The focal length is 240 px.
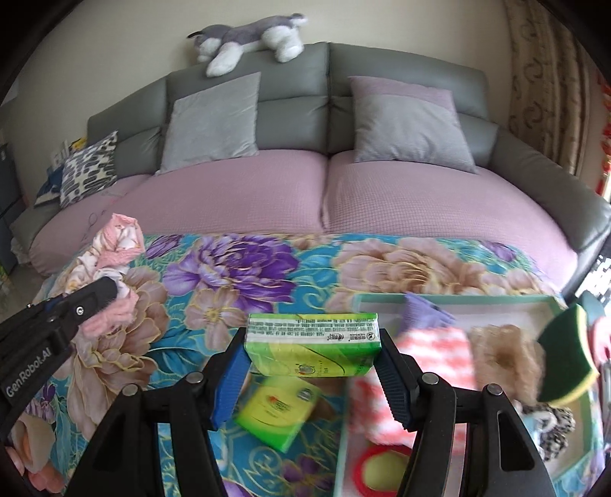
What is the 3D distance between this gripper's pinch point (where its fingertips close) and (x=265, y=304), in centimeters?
14.5

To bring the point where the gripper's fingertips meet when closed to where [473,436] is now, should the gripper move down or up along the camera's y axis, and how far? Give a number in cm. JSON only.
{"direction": "down", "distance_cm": 2.3}

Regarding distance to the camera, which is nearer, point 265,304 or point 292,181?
point 265,304

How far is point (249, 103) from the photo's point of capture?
26.46 inches

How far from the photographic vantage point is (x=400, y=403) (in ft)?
0.239

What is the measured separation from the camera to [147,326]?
241 millimetres

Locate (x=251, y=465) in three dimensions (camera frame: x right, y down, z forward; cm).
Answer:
(-4.8, 16.3, 14.1)

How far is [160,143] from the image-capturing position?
830 millimetres

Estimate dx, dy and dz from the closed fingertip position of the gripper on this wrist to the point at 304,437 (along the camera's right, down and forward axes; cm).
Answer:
(-0.5, 10.3, 3.1)

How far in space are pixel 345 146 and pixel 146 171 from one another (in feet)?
3.048

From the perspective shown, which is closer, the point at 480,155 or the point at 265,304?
the point at 265,304

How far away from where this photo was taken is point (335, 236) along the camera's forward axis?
36.0 centimetres

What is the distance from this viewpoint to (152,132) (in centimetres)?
81.2

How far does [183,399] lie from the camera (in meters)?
0.062

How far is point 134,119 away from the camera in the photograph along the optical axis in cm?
77.9

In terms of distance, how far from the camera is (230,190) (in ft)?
1.640

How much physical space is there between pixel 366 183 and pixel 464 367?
0.446 meters

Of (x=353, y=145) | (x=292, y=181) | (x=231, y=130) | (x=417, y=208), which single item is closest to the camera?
(x=417, y=208)

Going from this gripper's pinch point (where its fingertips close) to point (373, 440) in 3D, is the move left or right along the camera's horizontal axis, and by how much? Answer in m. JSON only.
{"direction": "right", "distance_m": 0.042}

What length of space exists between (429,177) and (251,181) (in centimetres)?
44.8

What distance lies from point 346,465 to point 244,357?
0.129 m

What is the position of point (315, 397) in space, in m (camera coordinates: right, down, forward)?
(0.004, 0.102, 0.169)

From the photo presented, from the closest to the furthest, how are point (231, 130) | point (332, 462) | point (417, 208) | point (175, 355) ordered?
point (332, 462) < point (175, 355) < point (417, 208) < point (231, 130)

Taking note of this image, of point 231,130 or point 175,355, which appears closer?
point 175,355

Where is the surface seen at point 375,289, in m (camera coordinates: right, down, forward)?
(0.079, 0.023, 0.274)

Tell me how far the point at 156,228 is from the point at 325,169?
530 mm

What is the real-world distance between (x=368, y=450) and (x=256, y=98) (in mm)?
987
